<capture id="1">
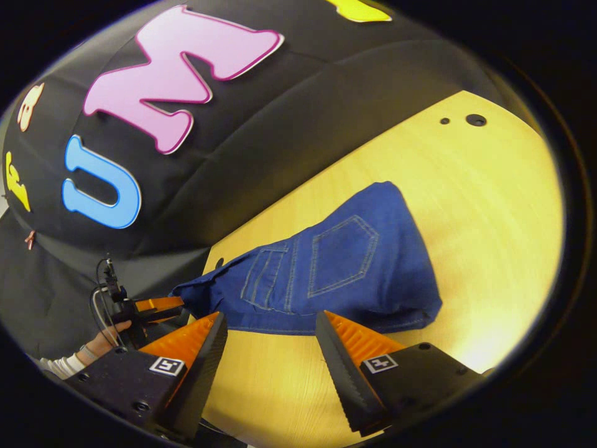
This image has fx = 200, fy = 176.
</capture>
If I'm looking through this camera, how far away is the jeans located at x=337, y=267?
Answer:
0.285 m
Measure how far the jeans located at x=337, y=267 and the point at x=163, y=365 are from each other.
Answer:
0.262 m
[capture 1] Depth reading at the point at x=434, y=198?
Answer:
0.250 m
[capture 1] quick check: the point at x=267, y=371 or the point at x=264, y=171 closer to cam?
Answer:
The point at x=267, y=371
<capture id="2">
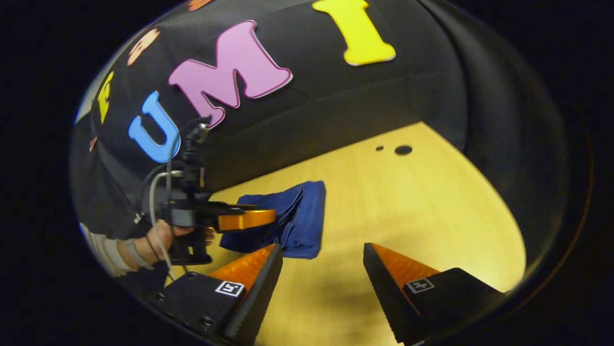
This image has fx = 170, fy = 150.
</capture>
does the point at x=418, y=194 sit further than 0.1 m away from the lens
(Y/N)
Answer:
Y
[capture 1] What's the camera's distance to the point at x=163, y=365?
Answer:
0.049 m
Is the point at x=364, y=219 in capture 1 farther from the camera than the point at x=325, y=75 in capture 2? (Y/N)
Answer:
N
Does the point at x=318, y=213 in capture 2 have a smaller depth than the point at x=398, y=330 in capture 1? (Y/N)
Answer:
N
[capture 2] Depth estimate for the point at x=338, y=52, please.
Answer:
0.346 m
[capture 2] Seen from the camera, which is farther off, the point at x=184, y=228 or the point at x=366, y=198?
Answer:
The point at x=366, y=198
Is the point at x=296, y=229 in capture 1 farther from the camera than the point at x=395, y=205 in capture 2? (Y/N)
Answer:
Y
